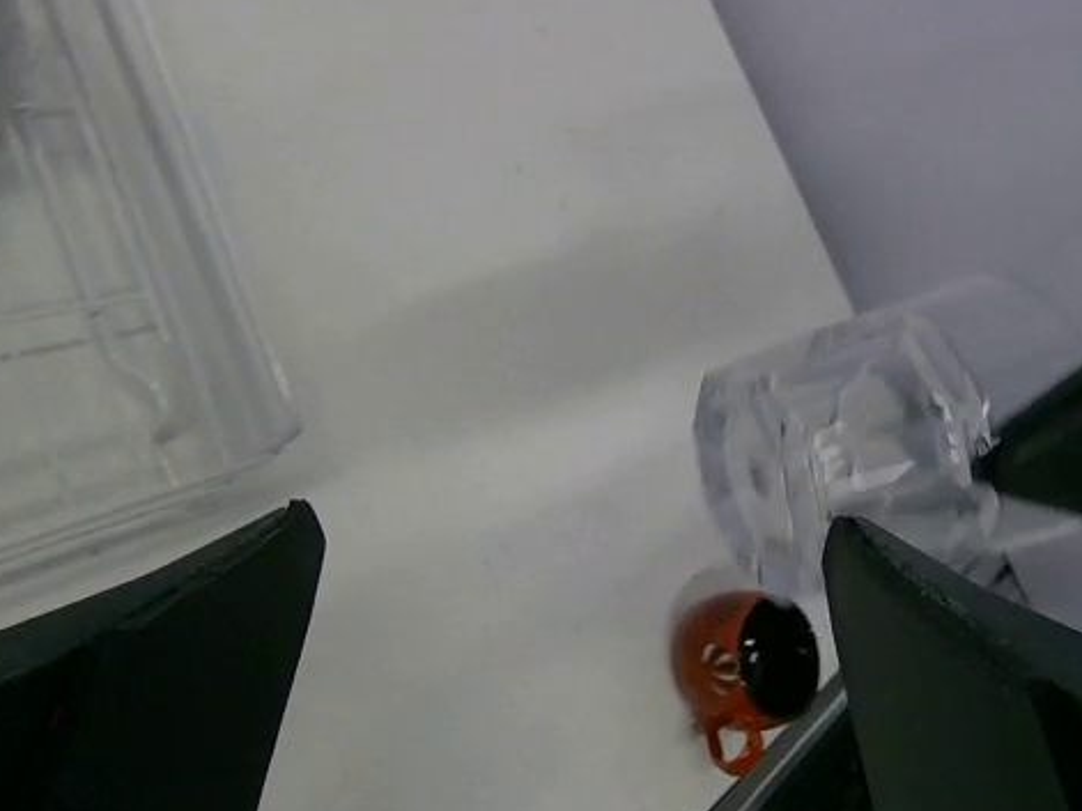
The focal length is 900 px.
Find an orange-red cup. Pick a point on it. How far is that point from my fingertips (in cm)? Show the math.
Where the fingertips would meet: pixel (569, 531), depth ≈ 14.9 cm
Orange-red cup: pixel (743, 646), depth ≈ 50.7 cm
Forward = object depth − fingertip depth = 50.7 − 14.9 = 35.8 cm
Right of the fingertips ≈ 8.4 cm
Down from the fingertips ≈ 10.8 cm
Total distance = √(forward² + right² + down²) = √(35.8² + 8.4² + 10.8²) = 38.3 cm
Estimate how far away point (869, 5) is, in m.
0.725
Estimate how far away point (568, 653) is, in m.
0.497
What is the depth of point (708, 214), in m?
0.679
